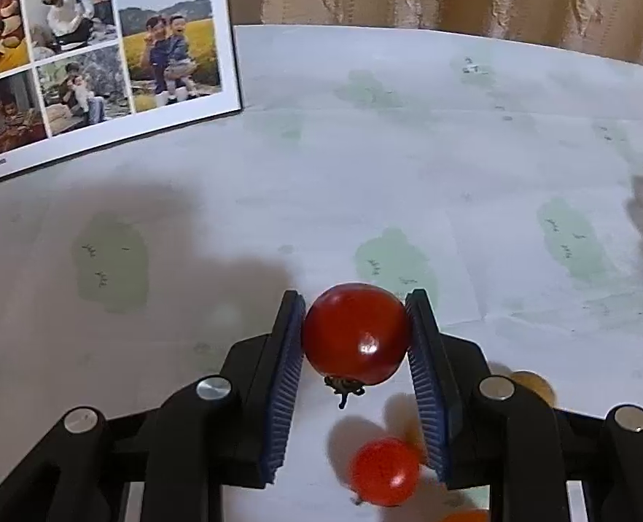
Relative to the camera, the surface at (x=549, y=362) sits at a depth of 20.4 cm.
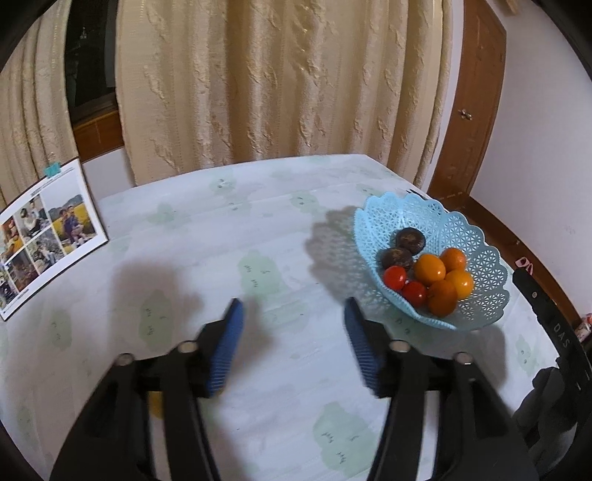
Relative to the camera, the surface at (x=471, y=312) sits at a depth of 19.1 cm.
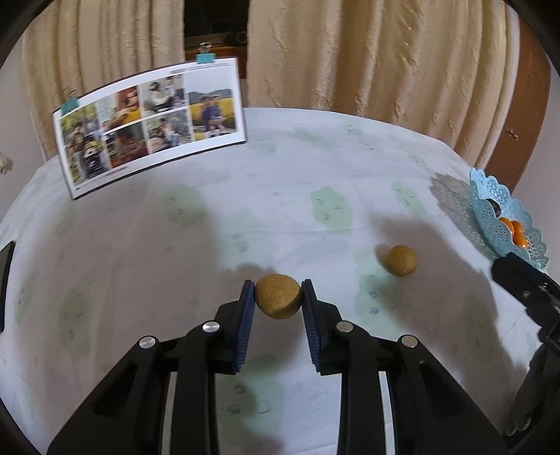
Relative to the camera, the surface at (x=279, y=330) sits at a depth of 13.5 cm.
